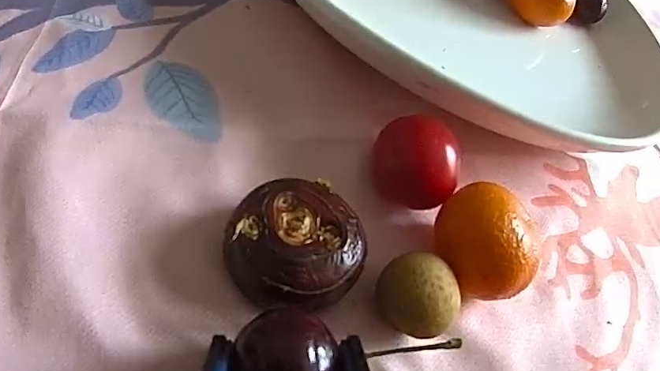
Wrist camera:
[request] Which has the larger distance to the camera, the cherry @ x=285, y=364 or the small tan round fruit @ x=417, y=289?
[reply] The small tan round fruit
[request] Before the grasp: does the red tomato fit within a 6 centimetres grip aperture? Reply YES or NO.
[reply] YES
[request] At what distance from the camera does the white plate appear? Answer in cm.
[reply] ~21.5 centimetres
